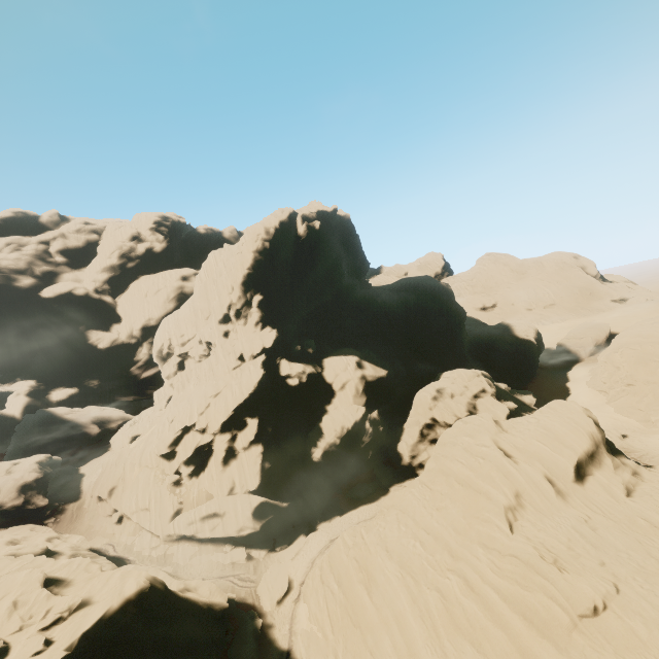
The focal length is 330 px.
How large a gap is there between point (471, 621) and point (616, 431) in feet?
123

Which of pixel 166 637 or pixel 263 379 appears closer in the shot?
pixel 166 637

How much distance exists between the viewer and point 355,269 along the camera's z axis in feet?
228

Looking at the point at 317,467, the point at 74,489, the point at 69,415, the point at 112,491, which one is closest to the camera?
the point at 317,467

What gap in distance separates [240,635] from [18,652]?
16.2 meters

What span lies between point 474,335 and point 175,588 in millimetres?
65759

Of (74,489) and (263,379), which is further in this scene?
(74,489)

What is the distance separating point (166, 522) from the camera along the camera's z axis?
40.6 metres

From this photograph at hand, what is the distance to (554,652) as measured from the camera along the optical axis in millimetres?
14625

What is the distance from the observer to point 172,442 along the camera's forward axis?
46031mm

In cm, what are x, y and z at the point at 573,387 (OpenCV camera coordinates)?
(4351, 1040, 5888)

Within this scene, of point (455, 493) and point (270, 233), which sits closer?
point (455, 493)

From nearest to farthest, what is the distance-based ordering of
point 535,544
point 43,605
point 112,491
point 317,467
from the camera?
point 535,544 < point 43,605 < point 317,467 < point 112,491

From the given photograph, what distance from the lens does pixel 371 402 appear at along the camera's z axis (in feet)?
159

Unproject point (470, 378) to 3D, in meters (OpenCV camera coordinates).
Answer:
(20.44, 7.11, 47.91)

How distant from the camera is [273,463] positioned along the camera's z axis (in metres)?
42.3

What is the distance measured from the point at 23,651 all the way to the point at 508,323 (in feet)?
263

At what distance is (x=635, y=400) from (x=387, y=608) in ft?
152

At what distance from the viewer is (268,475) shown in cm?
4169

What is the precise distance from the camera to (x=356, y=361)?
5034cm

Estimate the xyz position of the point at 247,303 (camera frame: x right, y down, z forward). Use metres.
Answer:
(-12.69, -4.07, 51.09)

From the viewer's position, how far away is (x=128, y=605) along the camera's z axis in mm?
22203

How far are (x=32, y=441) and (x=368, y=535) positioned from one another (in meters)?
76.0
